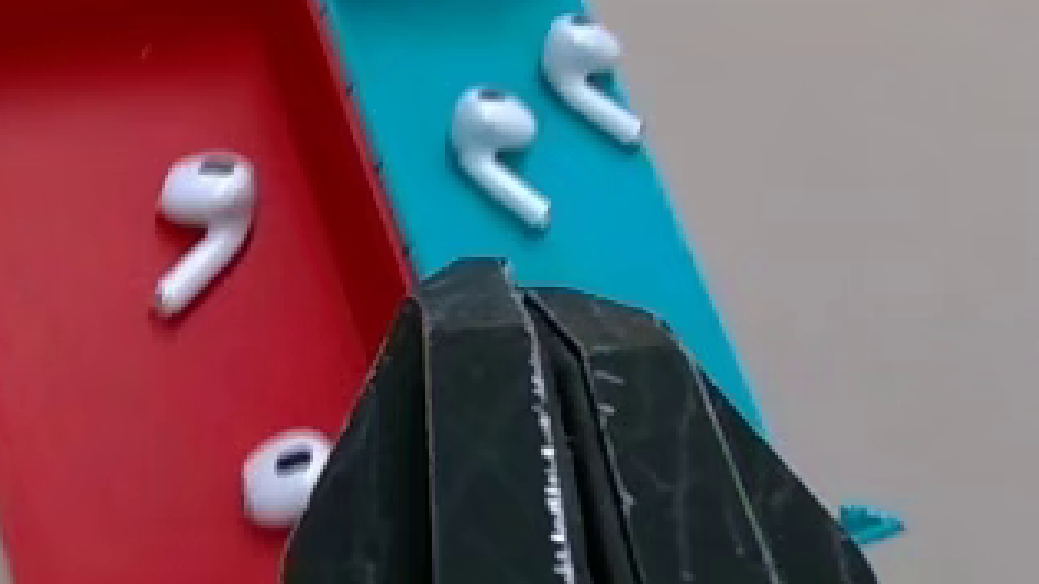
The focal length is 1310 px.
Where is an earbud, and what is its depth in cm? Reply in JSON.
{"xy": [206, 189], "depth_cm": 23.7}
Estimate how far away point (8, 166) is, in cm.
23.9
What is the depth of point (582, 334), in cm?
7.9
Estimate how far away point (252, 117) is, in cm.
25.7
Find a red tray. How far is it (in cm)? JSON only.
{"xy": [74, 57], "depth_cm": 24.9}
